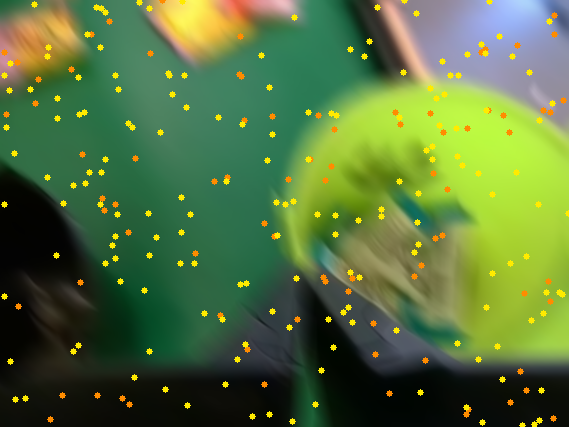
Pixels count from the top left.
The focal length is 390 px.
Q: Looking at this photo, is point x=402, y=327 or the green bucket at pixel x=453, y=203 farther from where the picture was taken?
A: green bucket at pixel x=453, y=203
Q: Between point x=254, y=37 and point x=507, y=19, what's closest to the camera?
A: point x=254, y=37
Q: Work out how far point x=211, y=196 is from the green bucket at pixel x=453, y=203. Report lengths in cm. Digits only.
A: 17.3
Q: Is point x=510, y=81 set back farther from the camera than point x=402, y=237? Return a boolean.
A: true
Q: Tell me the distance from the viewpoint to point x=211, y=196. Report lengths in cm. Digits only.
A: 29.6
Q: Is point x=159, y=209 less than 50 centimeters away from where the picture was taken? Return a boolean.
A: true
